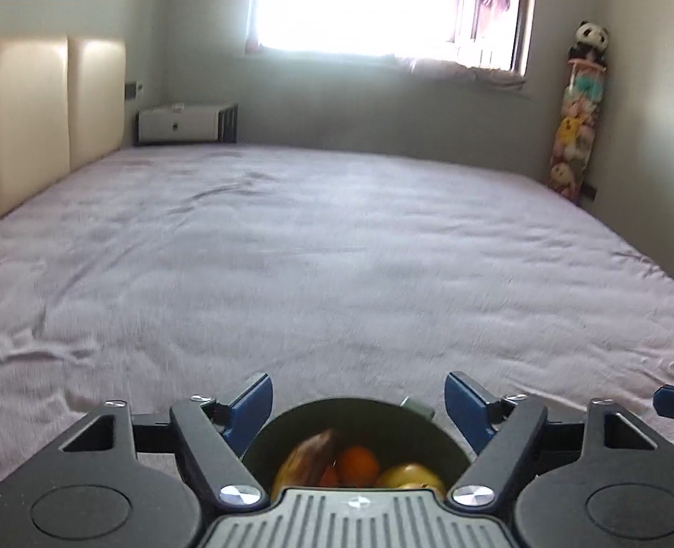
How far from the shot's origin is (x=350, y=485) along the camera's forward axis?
1.036ft

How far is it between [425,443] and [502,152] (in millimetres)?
2409

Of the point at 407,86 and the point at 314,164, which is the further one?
the point at 407,86

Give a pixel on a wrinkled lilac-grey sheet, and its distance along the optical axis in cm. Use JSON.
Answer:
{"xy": [335, 271], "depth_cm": 71.6}

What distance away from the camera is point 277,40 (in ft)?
7.004

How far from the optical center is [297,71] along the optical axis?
210.5 centimetres

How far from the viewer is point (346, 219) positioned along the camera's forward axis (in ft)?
3.112

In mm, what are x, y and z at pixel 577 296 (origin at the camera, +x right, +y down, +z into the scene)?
(484, 43, 698)

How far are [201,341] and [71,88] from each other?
1.219 m

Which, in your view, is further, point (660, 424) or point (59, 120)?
point (59, 120)

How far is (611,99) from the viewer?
1907 mm

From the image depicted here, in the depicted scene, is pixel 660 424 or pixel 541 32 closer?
pixel 660 424

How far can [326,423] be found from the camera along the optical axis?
34.5 centimetres

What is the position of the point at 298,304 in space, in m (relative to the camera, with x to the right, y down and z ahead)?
(-0.060, 0.047, 0.611)

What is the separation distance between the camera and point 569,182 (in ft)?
7.320

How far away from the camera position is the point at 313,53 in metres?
2.064

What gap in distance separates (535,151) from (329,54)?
4.798 feet

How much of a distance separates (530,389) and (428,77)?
2070 millimetres
